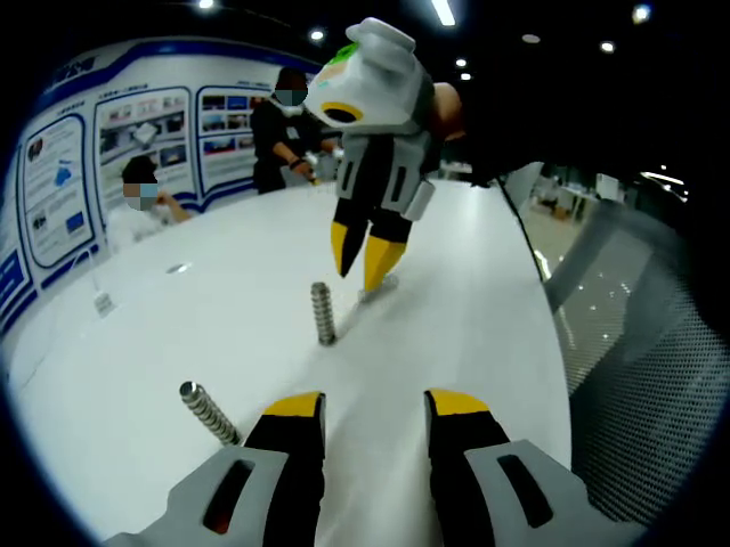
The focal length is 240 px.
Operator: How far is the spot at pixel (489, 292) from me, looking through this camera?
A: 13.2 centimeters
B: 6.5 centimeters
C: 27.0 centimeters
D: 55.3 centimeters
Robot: C
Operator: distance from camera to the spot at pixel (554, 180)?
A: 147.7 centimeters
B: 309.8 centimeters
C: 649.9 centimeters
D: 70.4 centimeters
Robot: B
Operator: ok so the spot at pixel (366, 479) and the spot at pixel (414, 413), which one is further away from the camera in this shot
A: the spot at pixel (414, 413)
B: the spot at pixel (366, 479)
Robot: A
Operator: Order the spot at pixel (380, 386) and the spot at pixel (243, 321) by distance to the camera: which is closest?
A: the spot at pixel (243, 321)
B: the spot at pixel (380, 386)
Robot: B
